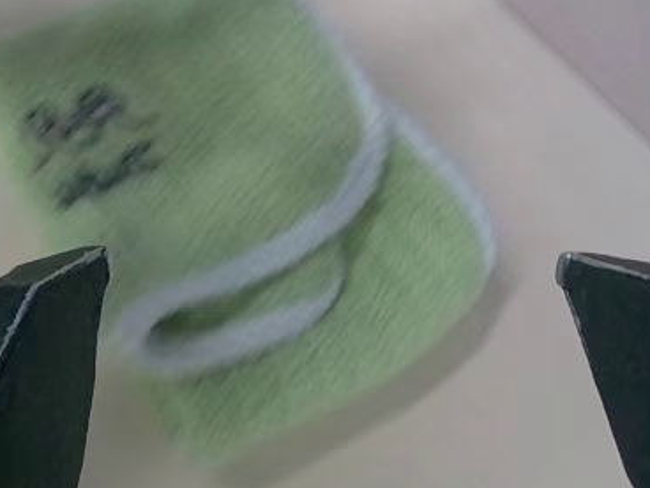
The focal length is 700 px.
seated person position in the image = not in frame
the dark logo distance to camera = 0.237 meters
